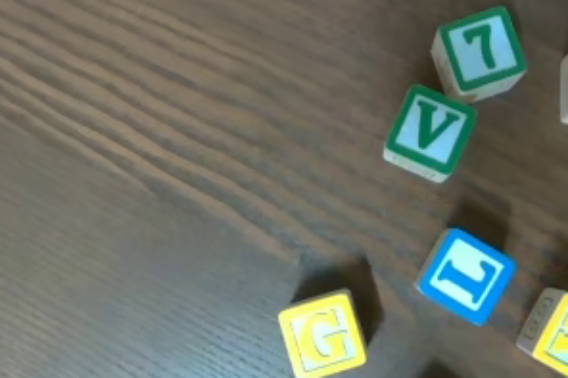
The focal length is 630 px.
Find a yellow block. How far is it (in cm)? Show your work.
Pixel: (321, 334)
Opposite edges: (312, 300), (333, 372)
Span in pixels = sqrt((333 - 312)**2 + (372 - 300)**2) = 75 px
True span ~ 3.0 cm
Depth = focal length * true span / span in pixels = 630 * 3.0 / 75 = 25.2 cm
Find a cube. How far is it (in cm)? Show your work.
Pixel: (474, 48)
Opposite edges: (439, 71), (518, 43)
Span in pixels = sqrt((518 - 439)**2 + (71 - 43)**2) = 84 px
True span ~ 3.4 cm
Depth = focal length * true span / span in pixels = 630 * 3.4 / 84 = 25.5 cm
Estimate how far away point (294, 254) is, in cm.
28.8
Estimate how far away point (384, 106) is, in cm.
29.0
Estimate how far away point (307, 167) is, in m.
0.290
